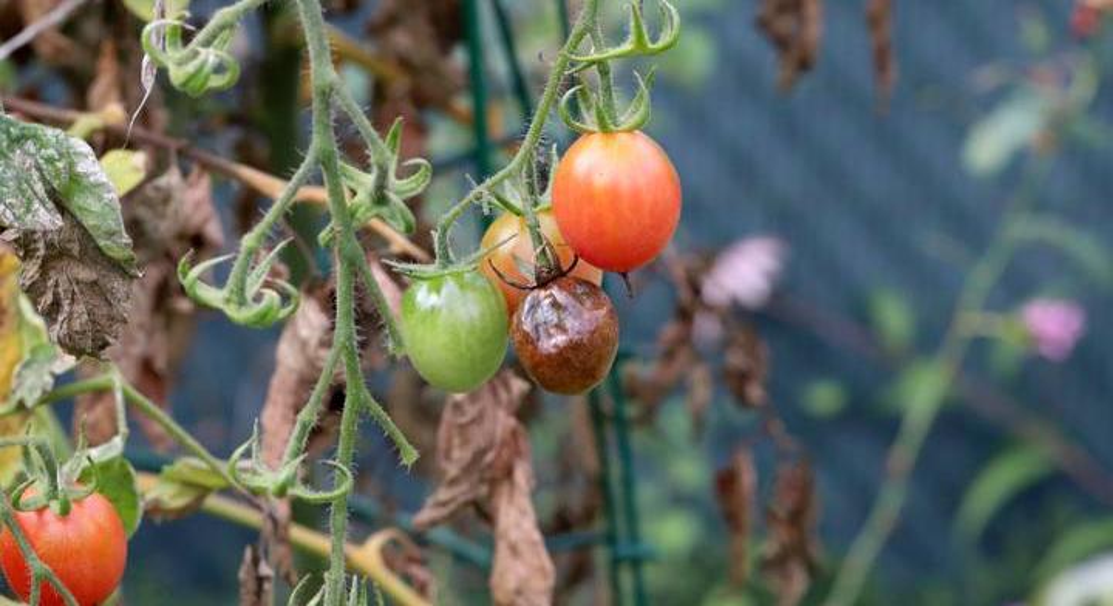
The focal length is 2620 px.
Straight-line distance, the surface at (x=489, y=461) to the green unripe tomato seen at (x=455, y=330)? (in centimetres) 20.3
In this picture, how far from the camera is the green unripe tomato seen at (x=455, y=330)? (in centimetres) 58.2
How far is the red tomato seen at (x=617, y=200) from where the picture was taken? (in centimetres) 58.7
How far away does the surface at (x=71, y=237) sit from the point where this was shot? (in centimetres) 61.7
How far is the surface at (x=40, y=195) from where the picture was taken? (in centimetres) 61.1
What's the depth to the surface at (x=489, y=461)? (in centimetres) 78.1
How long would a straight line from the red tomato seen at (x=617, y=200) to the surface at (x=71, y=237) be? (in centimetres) 13.2
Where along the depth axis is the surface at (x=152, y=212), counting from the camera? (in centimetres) 79.5
